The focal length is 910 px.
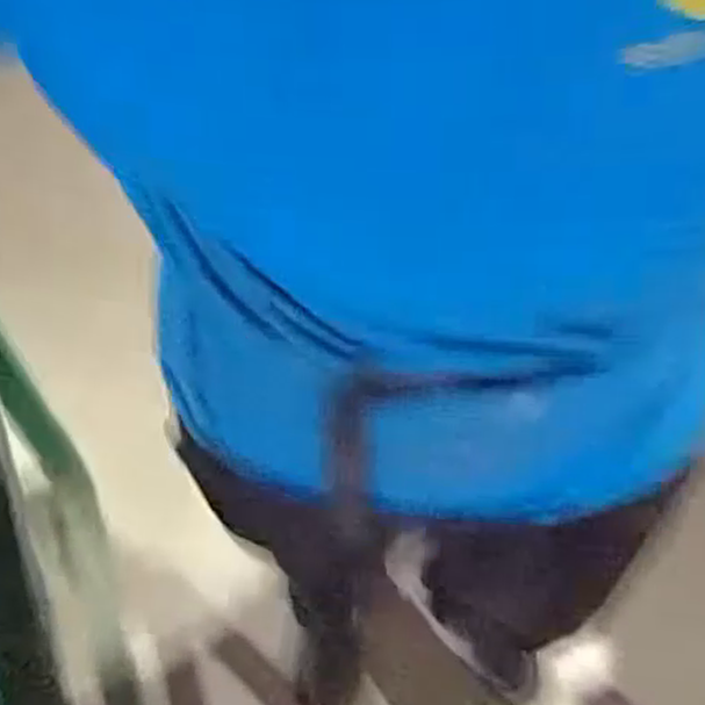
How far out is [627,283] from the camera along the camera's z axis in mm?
407

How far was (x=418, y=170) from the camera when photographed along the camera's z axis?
1.410ft

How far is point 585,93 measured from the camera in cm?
40.6

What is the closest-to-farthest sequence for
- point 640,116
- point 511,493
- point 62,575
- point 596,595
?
point 640,116
point 511,493
point 596,595
point 62,575

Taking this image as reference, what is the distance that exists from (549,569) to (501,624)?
7.2 centimetres

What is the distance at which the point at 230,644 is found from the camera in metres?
1.39

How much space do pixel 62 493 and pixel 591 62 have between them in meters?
1.08

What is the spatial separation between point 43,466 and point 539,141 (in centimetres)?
95.0

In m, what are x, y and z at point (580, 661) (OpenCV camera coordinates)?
(0.346, 0.471, 1.383)

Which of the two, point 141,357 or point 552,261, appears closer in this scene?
point 552,261

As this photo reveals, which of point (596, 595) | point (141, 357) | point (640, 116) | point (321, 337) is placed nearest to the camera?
point (640, 116)

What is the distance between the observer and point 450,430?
1.672 feet

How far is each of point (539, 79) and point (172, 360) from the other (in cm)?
30.8

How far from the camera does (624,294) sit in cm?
40.9

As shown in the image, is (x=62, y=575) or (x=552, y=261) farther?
(x=62, y=575)

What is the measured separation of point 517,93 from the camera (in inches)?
16.41

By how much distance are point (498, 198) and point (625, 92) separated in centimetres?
6.4

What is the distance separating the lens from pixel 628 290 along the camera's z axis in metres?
0.41

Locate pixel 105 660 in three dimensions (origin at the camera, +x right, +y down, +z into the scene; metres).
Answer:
(-0.337, 0.420, 1.182)

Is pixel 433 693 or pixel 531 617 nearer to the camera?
pixel 531 617

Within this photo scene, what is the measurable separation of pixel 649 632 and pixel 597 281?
1142 mm

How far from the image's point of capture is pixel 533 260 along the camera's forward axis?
423mm

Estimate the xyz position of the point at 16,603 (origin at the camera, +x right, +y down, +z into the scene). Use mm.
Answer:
(-280, 209, 720)
